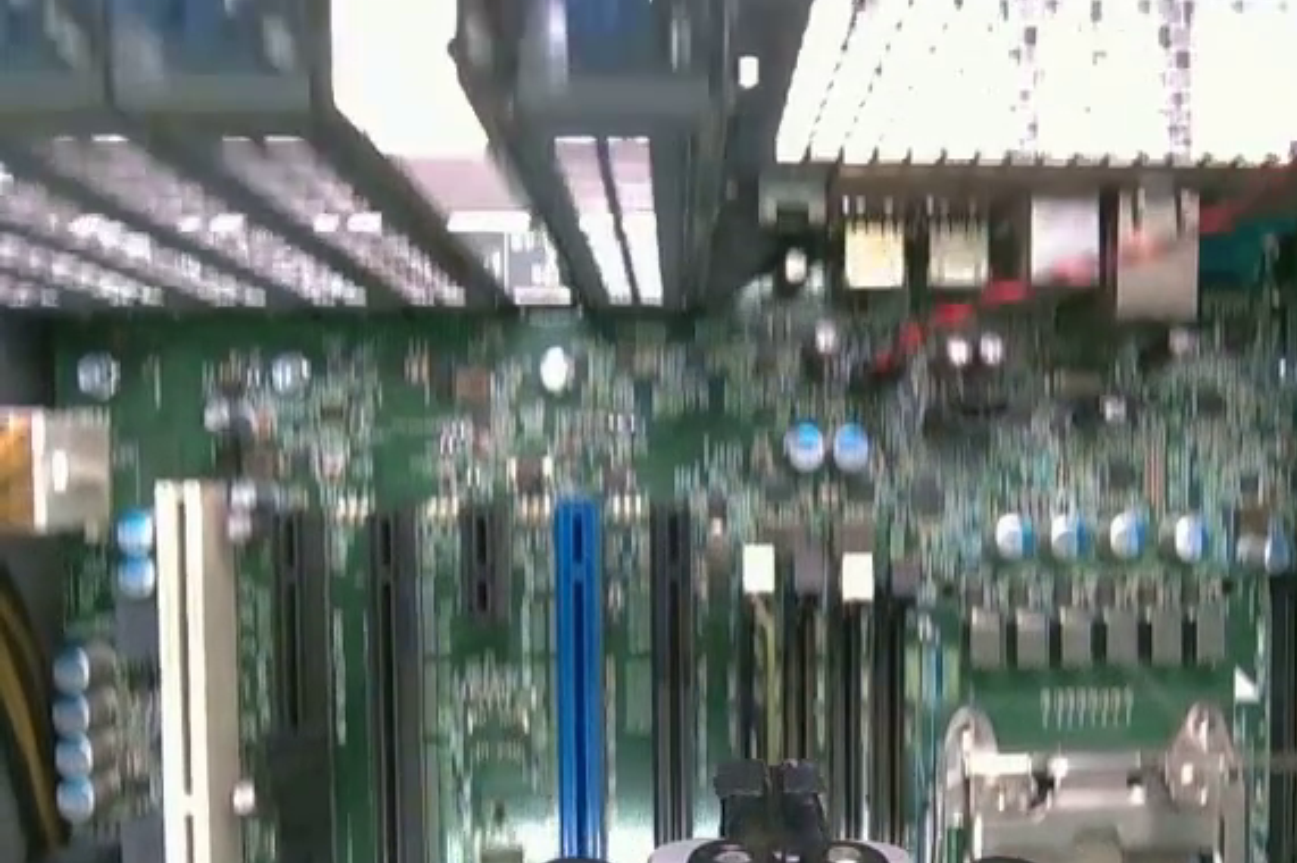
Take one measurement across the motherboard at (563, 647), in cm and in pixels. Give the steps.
Real size: about 27.5 cm
Edge pixels: (56, 671), (1272, 615)
Size in pixels = sqrt((1272 - 56)^2 + (671 - 615)^2) = 1217 px
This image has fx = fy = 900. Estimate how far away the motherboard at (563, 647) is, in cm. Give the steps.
Depth = focal length * real size / size in pixels = 900 * 27.5 / 1217 = 20.3 cm
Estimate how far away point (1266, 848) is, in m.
0.210
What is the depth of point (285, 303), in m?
0.187
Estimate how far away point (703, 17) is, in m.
0.089
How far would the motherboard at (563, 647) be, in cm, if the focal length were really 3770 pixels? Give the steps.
Depth = focal length * real size / size in pixels = 3770 * 27.5 / 1217 = 85.2 cm
